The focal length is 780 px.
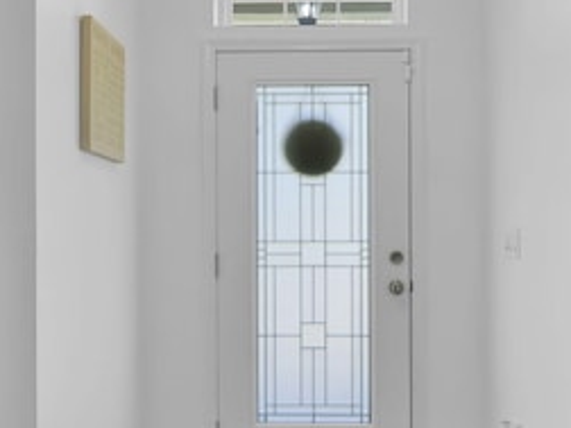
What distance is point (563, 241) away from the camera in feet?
8.05

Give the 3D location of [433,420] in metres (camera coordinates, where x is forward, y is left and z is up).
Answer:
(3.58, -0.69, -0.96)

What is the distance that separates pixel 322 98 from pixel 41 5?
5.29 feet

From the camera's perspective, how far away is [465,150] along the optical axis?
3593mm

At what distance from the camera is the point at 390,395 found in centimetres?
359

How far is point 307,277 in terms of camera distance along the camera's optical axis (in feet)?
12.0

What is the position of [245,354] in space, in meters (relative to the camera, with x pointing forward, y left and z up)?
(3.64, 0.18, -0.66)

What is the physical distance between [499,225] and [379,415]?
3.45 feet

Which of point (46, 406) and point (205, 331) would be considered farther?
point (205, 331)

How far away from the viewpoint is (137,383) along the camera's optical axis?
3525mm

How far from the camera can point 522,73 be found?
9.67ft

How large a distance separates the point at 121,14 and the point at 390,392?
206 centimetres

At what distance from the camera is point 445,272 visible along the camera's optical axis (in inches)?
141

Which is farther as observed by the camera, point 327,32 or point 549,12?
point 327,32

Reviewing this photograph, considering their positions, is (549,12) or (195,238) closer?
(549,12)

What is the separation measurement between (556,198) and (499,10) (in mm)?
1122

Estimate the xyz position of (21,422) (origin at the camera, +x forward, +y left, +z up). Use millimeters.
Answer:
(2263, 757, -600)

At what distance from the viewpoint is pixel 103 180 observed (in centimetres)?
300

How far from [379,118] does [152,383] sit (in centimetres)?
162

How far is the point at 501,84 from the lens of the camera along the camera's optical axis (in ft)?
10.7

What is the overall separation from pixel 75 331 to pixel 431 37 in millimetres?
2093
